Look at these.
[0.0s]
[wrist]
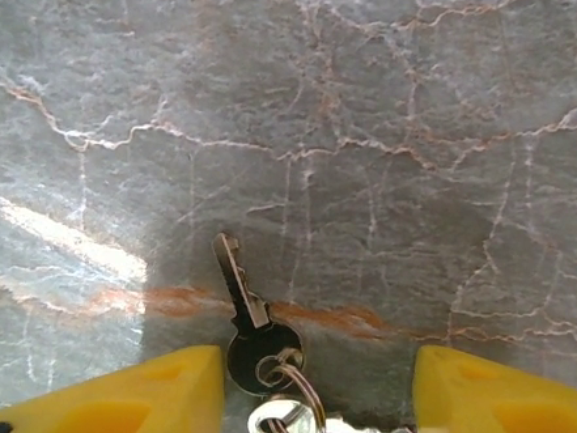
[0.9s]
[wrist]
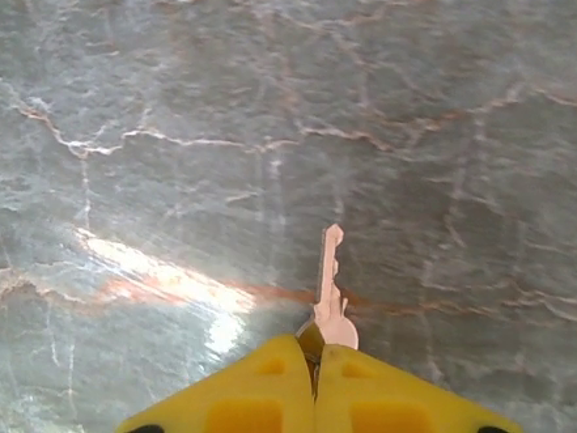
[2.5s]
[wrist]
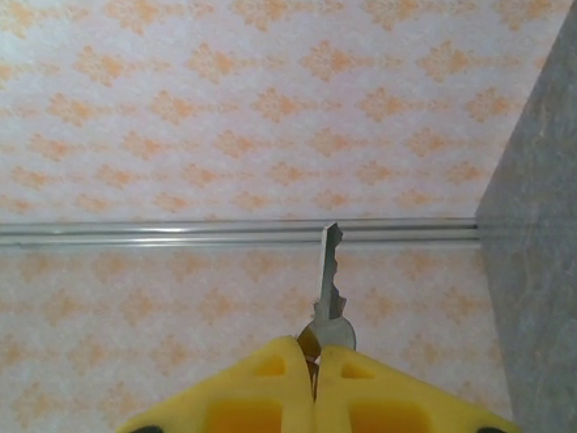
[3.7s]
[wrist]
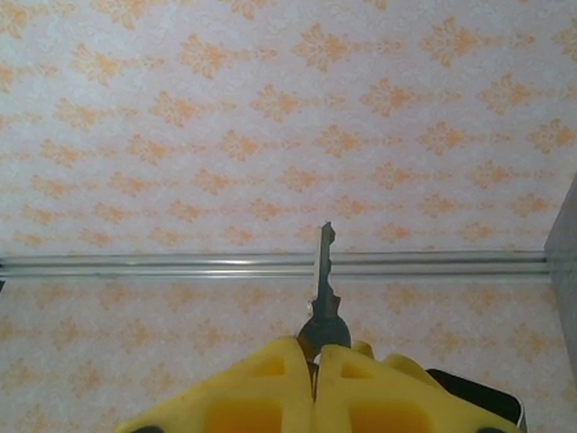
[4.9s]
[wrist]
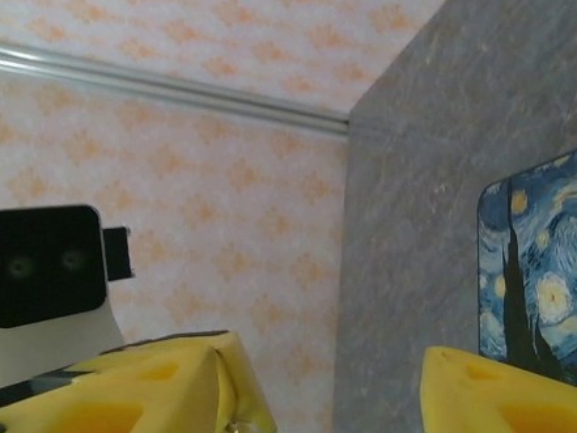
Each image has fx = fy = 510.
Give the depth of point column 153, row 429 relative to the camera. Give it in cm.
6.8
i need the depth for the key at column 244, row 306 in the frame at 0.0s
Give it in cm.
9.2
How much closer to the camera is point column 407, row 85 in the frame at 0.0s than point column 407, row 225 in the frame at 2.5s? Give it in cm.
73.2
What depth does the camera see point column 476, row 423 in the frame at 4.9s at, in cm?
6.6
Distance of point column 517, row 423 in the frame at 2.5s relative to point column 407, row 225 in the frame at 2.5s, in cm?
31.8
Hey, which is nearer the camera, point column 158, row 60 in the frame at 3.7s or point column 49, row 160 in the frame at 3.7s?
point column 158, row 60 in the frame at 3.7s
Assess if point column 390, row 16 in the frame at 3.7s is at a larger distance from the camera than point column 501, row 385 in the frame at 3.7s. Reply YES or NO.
NO
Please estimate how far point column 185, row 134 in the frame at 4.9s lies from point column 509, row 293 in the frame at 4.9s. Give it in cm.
65.7
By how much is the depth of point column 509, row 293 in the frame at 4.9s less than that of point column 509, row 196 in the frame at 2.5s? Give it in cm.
34.7
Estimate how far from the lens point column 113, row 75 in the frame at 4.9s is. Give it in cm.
79.9
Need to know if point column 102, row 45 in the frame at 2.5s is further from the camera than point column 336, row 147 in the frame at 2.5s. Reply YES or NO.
NO
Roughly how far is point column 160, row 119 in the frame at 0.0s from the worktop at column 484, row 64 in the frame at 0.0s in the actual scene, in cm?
5.4
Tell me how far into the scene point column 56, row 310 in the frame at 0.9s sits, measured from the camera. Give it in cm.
11.2
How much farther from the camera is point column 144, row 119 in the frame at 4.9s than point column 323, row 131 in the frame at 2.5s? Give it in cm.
18.6
